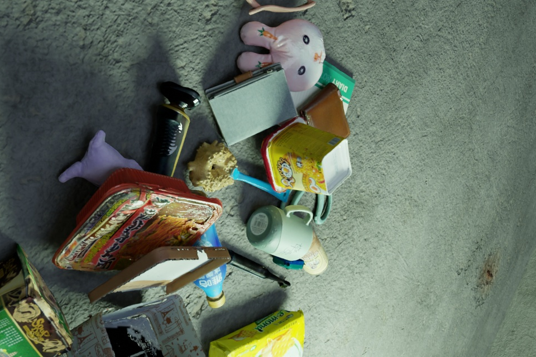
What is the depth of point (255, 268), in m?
0.973
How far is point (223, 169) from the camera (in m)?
0.855
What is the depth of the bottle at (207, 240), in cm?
83.6
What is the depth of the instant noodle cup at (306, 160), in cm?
88.0
